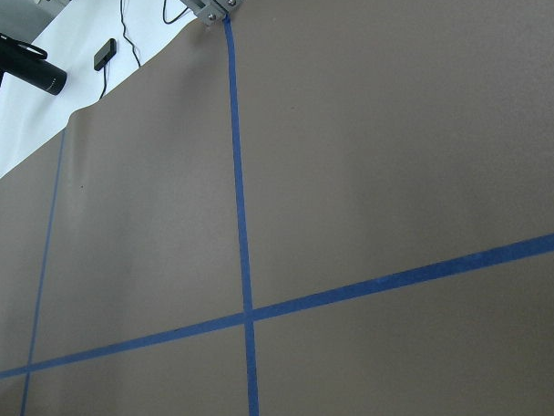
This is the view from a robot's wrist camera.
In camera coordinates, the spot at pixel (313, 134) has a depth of 0.38 m.
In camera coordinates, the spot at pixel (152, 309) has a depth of 0.45 m.
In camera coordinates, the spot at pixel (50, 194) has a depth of 0.69 m.
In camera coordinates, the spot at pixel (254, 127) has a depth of 0.43 m.
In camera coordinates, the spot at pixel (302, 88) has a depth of 0.41 m.
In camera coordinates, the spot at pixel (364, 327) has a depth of 0.30 m.
